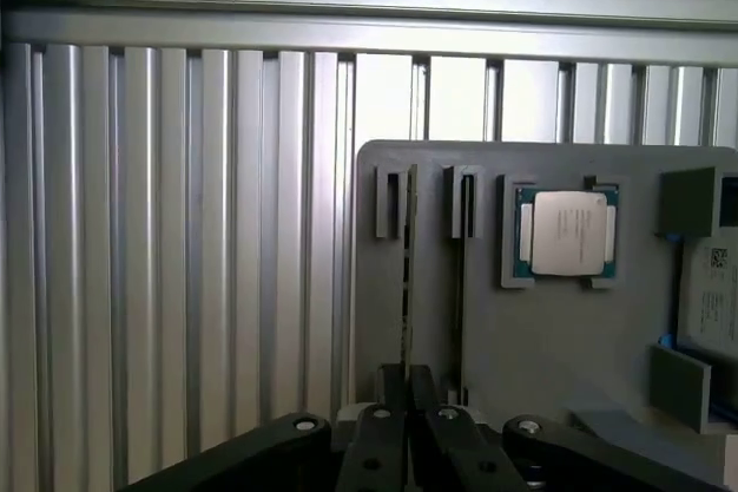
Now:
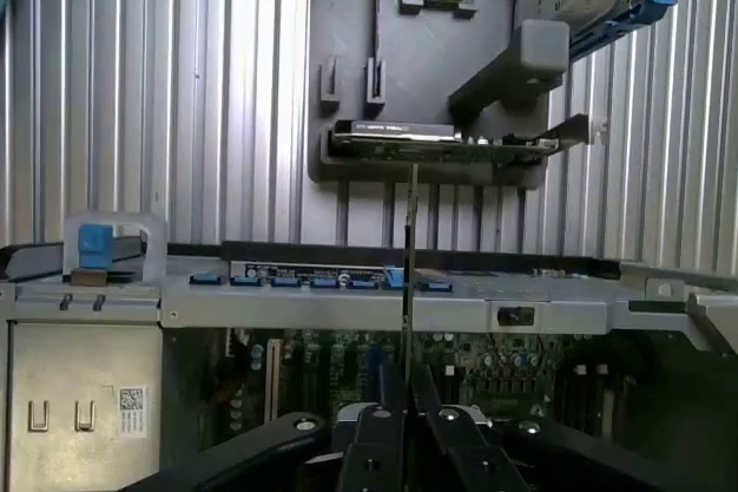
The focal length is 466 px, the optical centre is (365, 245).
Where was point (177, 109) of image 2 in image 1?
[162, 443]
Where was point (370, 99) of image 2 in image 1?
hidden
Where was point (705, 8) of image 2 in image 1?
out of view
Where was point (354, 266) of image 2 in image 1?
out of view
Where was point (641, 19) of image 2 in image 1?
out of view
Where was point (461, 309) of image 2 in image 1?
out of view
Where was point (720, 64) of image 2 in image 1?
out of view
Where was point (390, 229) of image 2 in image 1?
out of view
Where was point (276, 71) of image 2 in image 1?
[305, 381]
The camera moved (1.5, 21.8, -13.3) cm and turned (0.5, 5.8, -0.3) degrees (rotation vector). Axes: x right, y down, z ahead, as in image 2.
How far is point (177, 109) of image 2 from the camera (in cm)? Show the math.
Match in image 1: (162, 443)
Lens distortion: small
With the camera's turn undone = (162, 443) rotated by (-0.5, -5.8, 0.3) degrees = (101, 457)
Disparity in y = 457 - 109 = 348 px
Pixels from centre = 457 - 245 = 212 px
Depth = (focal length · move down - pixels from centre · move ahead) / disparity = (466 · 21.8 - 212 · (-13.3)) / 348 = (10158.8 - (-2819.6)) / 348 = 12978.4 / 348 = 37.3 cm
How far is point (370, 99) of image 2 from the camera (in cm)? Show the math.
Match in image 1: hidden, so can't triangulate
Depth by eye ≈ 36.3 cm
